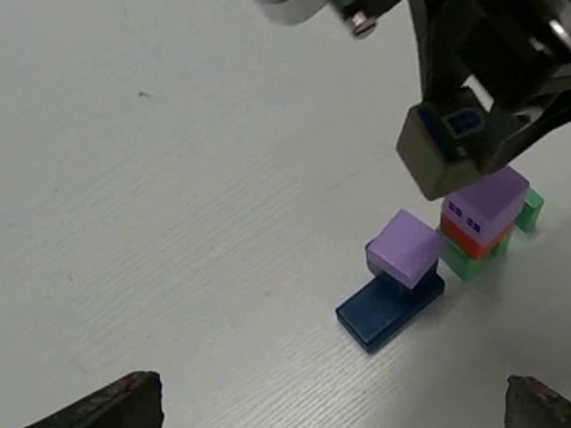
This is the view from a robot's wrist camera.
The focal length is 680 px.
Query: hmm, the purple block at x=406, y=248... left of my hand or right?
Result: right
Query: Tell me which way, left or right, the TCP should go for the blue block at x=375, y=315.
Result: right
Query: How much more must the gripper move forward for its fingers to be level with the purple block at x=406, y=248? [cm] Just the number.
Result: 16.6
